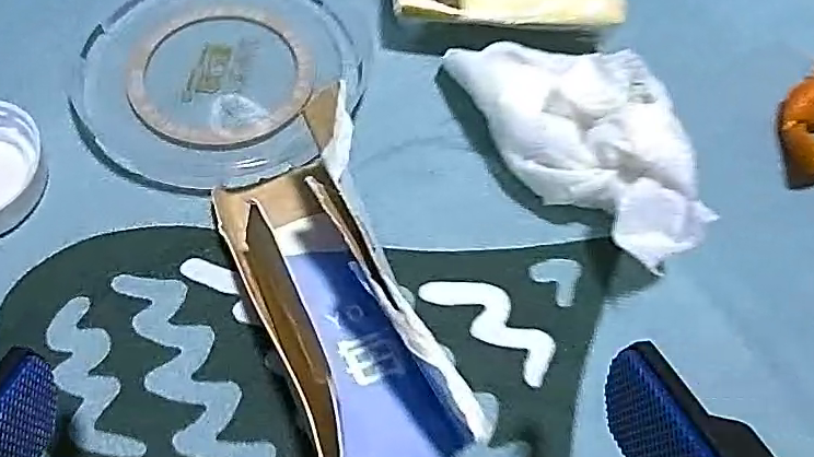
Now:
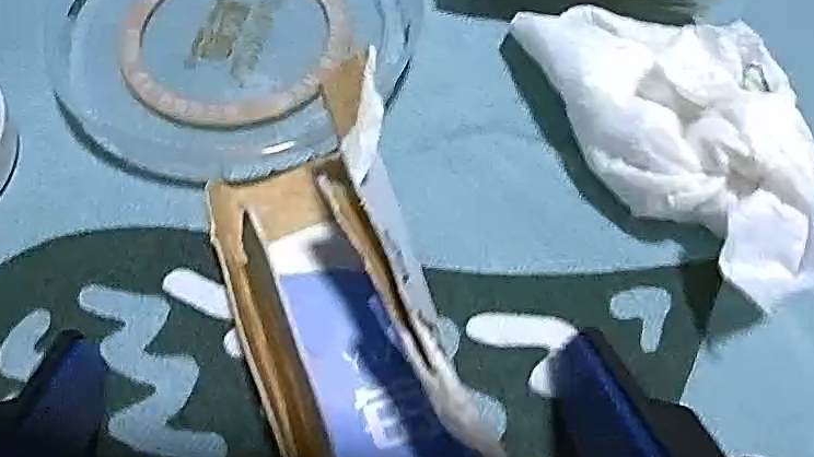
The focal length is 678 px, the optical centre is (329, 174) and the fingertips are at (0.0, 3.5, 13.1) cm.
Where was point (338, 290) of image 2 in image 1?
[319, 268]
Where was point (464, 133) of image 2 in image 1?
[408, 146]
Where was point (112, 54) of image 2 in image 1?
[120, 90]
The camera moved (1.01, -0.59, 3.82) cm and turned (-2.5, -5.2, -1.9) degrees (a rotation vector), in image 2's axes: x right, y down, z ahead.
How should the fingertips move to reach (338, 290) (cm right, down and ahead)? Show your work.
Match in image 1: (319, 268)
Lens distortion: small
Corrected for the turn = (319, 268) rotated by (2.5, 5.2, 1.9) degrees = (378, 239)
Disparity in y = 239 − 290 = -51 px
Pixels from centre = 239 − 174 = 65 px
Depth = (focal length × move down − pixels from centre × move ahead) / disparity = (678 × (-0.59) − 65 × 3.82) / (-51) = (-400.02 − 248.3) / (-51) = -648.32 / (-51) = 12.7 cm
Right of the camera = (x − centre x) × depth / focal length = (338 − 329) × 12.7 / 678 = 0.2 cm
Down from the camera = (y − centre y) × depth / focal length = (290 − 174) × 12.7 / 678 = 2.2 cm
Offset = (right, down, depth) − fingertips = (0.2, 2.2, 12.7) − (0.0, 3.5, 13.1) = (0.2, -1.3, -0.4) cm
If I closed now, would that point be between the fingertips? maybe
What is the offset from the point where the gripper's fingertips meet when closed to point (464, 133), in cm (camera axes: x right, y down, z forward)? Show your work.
Match in image 1: (408, 146)
Lens distortion: small
Corrected for the turn = (408, 146) rotated by (2.5, 5.2, 1.9) degrees = (473, 119)
Disparity in y = 119 − 133 = -14 px
Pixels from centre = 119 − 174 = -55 px
Depth = (focal length × move down − pixels from centre × move ahead) / disparity = (678 × (-0.59) − (-55) × 3.82) / (-14) = (-400.02 − (-210.1)) / (-14) = -189.92 / (-14) = 13.6 cm
Right of the camera = (x − centre x) × depth / focal length = (464 − 329) × 13.6 / 678 = 2.7 cm
Down from the camera = (y − centre y) × depth / focal length = (133 − 174) × 13.6 / 678 = -0.8 cm
Offset = (right, down, depth) − fingertips = (2.7, -0.8, 13.6) − (0.0, 3.5, 13.1) = (2.7, -4.3, 0.5) cm
If I closed now, would that point be between the fingertips? no
